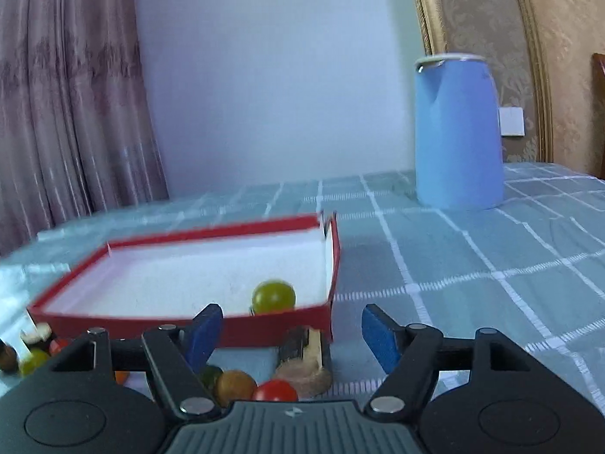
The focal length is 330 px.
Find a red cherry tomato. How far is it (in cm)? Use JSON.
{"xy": [275, 390], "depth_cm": 16.0}
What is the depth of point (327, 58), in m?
1.032
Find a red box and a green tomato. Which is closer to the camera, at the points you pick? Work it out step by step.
Red box: at (126, 275), depth ≈ 37.7 cm
Green tomato: at (273, 295), depth ≈ 24.3 cm
Compare the depths: 24.3 < 37.7
Closer: green tomato
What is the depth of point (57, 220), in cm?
94.8
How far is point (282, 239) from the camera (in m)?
0.394
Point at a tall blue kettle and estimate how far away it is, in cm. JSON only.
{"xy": [459, 158], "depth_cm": 41.0}
